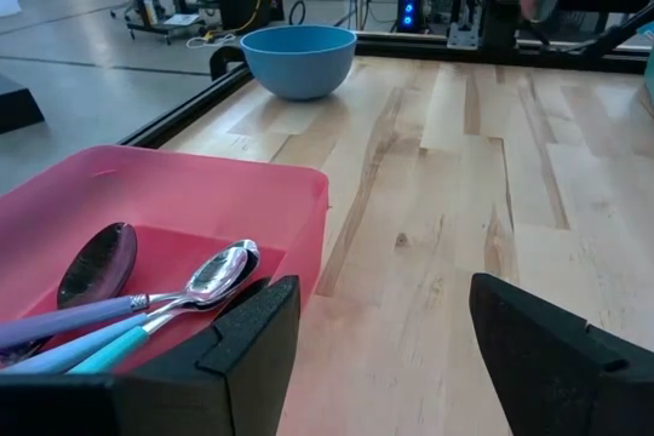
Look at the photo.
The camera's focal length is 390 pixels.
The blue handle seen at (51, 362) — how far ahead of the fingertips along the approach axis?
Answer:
6.0 cm
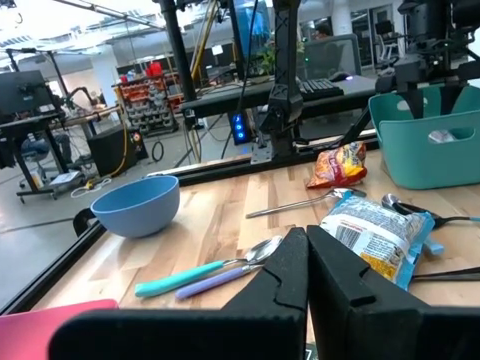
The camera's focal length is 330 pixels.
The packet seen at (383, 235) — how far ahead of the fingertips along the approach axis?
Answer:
19.2 cm
